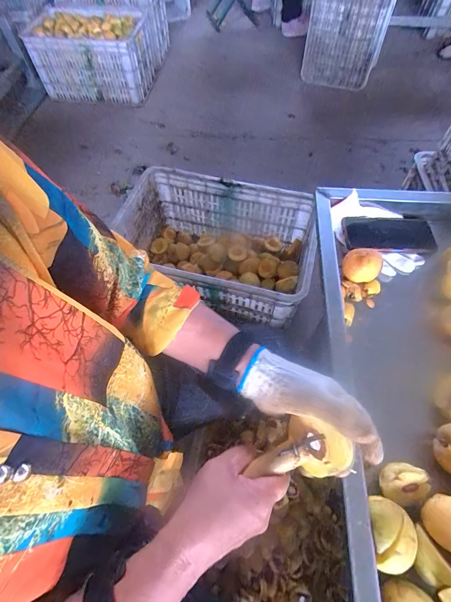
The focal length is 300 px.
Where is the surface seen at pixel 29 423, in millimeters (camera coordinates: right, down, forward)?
(-124, 77, 188)

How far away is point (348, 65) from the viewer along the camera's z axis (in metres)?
1.692

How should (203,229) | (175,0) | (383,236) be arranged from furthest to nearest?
(175,0), (203,229), (383,236)

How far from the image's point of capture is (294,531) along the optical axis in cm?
50.9

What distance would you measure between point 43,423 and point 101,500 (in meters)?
0.107

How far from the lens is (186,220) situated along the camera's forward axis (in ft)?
3.486

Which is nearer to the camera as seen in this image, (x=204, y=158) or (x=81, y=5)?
(x=204, y=158)

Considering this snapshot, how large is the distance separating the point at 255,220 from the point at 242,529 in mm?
887

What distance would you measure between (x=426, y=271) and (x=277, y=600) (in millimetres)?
623

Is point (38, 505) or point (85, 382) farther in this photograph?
point (85, 382)

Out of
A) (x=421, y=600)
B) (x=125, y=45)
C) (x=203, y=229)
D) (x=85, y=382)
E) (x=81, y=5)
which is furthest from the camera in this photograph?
(x=81, y=5)

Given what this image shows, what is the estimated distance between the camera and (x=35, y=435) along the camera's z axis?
0.622 ft

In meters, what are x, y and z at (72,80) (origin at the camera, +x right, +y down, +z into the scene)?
(-0.831, -1.199, 1.617)

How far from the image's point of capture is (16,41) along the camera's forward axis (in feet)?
5.075

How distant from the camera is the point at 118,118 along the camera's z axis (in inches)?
66.59

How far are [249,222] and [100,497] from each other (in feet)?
2.931

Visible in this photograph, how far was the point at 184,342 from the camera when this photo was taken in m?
0.327

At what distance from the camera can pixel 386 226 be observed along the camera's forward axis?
0.572 m

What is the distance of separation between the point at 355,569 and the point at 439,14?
111.96 inches

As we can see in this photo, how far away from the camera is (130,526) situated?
0.897 ft

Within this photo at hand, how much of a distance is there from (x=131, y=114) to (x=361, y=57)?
132.1cm

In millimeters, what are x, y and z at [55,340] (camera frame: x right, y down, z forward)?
(-121, 28, 211)

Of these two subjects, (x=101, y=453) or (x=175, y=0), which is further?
(x=175, y=0)
